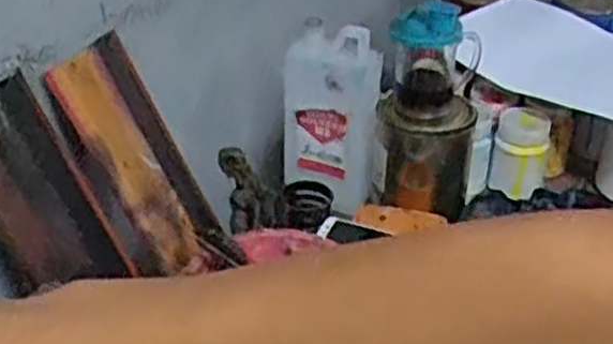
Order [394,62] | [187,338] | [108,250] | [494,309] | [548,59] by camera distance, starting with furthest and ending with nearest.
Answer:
[548,59]
[394,62]
[108,250]
[187,338]
[494,309]

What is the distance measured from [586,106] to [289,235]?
525 millimetres

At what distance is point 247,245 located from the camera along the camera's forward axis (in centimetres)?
69.9

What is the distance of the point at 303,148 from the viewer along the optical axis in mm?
915

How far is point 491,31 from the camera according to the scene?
38.88 inches

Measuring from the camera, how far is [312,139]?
903mm

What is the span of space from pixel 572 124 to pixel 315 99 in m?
0.317

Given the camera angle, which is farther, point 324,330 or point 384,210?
point 384,210

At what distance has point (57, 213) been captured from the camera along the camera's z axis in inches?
25.84

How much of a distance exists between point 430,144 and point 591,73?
0.302 meters

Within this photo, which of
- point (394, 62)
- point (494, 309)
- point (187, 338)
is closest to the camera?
point (494, 309)

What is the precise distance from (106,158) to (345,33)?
0.291 metres

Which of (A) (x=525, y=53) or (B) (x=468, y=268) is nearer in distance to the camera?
(B) (x=468, y=268)

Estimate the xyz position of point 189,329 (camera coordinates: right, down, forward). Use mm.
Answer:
(-45, 61, 321)

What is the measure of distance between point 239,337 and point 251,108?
0.674 meters

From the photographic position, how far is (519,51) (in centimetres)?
100.6

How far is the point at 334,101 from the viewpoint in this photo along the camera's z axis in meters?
0.861

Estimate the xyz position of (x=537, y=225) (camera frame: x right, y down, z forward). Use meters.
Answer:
(0.084, 0.020, 0.289)

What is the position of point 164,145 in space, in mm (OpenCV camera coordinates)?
(-129, -25, 759)

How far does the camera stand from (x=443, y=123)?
831 millimetres

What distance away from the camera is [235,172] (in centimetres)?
72.9

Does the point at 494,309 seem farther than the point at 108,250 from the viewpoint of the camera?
No

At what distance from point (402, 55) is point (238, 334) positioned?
1.818 ft
